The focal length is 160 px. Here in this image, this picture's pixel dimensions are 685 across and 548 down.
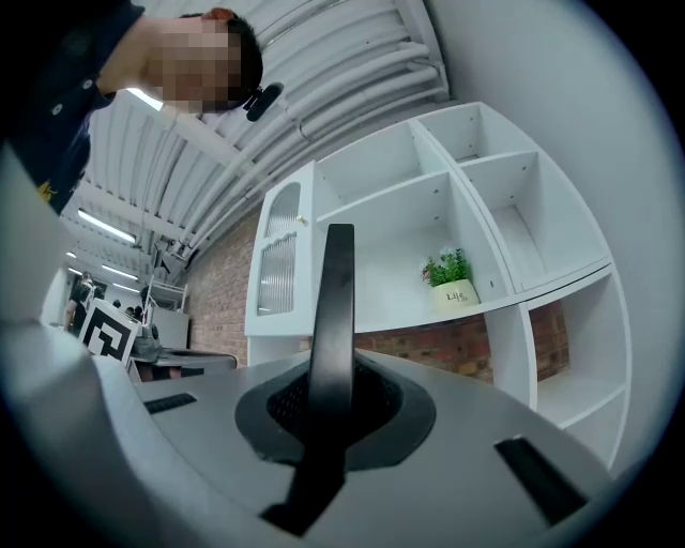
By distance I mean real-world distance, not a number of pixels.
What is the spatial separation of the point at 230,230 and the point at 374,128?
75.14 inches

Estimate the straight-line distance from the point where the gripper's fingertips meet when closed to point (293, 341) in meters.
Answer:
0.618

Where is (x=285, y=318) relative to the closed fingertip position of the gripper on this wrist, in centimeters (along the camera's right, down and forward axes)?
(-14.1, 7.2, 28.9)

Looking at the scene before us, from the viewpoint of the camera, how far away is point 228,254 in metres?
1.562

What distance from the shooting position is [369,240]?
58.0cm

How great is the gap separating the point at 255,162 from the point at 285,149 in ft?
1.403

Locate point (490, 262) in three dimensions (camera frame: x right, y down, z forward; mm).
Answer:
(284, -14, 246)

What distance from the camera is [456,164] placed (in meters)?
0.301

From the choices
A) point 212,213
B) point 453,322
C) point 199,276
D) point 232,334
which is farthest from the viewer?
point 199,276

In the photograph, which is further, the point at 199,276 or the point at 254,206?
the point at 199,276

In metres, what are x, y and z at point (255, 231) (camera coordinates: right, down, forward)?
(-0.805, -0.356, 1.369)

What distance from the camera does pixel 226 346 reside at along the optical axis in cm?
111.4

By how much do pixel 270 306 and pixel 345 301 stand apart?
0.433 meters

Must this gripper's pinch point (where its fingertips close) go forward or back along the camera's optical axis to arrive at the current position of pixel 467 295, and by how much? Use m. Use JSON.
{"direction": "forward", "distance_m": 0.232}

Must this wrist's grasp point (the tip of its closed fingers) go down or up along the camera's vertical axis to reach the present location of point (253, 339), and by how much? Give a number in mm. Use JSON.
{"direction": "down", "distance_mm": 180}

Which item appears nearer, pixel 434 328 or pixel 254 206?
pixel 434 328

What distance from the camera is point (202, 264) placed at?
207.3 cm

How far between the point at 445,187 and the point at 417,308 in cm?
36.2

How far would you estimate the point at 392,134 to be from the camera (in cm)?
48.3

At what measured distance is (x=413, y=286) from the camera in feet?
1.656

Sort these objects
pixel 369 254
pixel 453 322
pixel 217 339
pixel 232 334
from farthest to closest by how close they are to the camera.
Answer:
pixel 217 339, pixel 232 334, pixel 369 254, pixel 453 322

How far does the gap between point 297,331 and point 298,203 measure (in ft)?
1.375

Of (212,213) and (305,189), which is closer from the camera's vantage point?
(305,189)

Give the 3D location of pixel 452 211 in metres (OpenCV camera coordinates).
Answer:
(0.308, -0.166, 0.389)

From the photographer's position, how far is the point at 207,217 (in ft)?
5.600

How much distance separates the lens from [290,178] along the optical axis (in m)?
0.626

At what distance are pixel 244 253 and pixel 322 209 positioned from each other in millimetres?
1163
